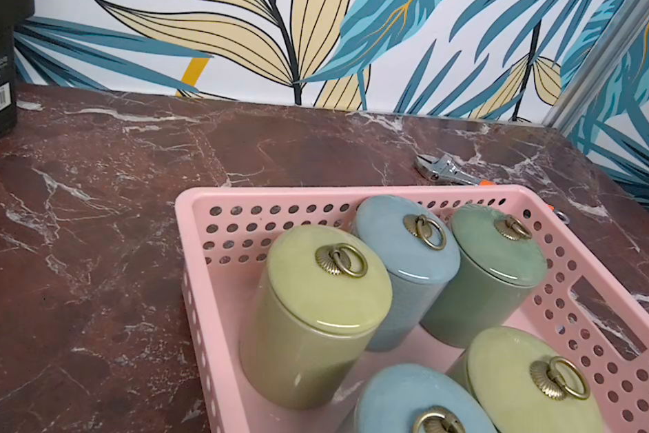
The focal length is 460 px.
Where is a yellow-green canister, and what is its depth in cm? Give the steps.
Location: (321, 305)
Endpoints: (254, 298), (369, 338)
Size in pixels = √((369 - 254)² + (338 - 298)²) = 122 px
True size ≈ 7.0 cm
Distance from the camera = focal length · true size / size in pixels = 460 · 7.0 / 122 = 26.4 cm
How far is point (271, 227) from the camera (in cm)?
34.8
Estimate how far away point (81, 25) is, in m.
0.480
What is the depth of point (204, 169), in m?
0.454
